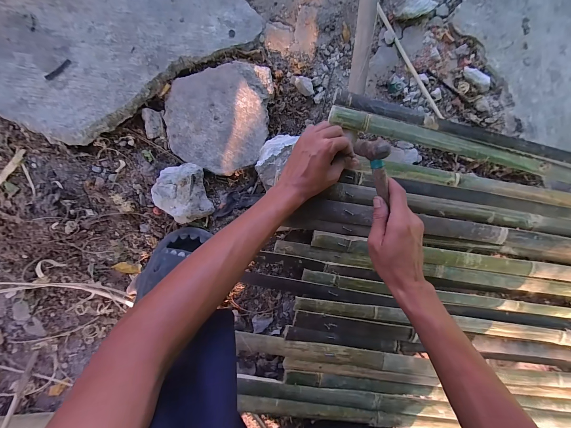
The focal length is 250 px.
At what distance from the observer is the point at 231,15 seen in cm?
48.9

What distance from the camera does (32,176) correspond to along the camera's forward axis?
417 millimetres

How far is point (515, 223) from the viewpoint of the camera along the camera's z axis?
48.6 centimetres

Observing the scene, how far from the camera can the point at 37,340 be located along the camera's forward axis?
0.513m

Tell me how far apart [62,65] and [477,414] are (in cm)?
79.0

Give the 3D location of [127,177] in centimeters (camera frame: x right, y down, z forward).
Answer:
(-28.9, -6.8, 45.4)

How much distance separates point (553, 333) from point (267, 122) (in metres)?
0.716

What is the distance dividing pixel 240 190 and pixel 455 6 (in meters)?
0.607

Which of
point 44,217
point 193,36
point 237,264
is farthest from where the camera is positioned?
point 193,36

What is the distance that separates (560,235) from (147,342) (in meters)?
0.737

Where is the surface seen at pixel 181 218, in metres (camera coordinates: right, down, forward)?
(-0.186, 0.007, 0.442)

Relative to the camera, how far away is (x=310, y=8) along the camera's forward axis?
512 mm

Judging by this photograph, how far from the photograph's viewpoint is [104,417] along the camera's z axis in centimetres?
16.6

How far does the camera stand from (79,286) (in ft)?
1.510

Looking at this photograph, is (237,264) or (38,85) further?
(38,85)

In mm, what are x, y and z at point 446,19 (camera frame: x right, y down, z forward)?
(347, -418, 532)

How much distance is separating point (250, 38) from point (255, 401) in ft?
2.324

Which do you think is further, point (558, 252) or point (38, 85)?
point (558, 252)

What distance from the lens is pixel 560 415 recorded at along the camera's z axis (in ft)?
1.733

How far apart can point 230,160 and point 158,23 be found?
11.44 inches

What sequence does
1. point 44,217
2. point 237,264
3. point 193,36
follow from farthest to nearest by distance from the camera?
point 193,36 > point 44,217 > point 237,264

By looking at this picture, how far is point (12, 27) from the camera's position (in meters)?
0.420

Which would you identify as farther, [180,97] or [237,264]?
[180,97]
